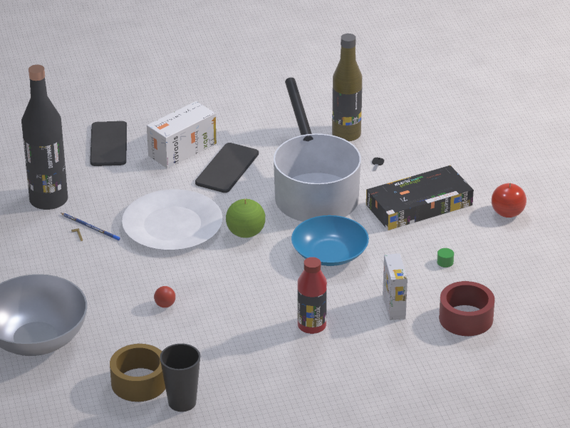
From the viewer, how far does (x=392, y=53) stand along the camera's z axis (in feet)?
13.886

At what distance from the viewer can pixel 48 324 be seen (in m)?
3.491

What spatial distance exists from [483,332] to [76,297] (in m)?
0.735

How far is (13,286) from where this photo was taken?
3.500m

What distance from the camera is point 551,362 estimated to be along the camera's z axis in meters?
3.411

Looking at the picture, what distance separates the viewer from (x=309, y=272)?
134.11 inches

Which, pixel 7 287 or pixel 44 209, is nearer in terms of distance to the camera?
pixel 7 287

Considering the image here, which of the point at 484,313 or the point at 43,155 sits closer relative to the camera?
the point at 484,313

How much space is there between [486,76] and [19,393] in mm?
1347

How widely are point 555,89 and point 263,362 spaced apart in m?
1.069

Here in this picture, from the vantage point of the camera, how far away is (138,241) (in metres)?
3.670

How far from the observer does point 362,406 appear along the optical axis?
3.321 m

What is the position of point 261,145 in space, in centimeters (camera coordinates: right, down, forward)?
(-4.9, -14.1, 395.1)

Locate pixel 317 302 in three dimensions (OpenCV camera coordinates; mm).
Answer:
(58, 158, 3434)

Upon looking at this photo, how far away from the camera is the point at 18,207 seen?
3.784 meters

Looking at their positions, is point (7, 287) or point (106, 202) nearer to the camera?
point (7, 287)

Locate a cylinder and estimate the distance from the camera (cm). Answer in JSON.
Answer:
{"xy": [445, 257], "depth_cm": 361.3}

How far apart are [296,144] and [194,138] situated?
22.3 centimetres
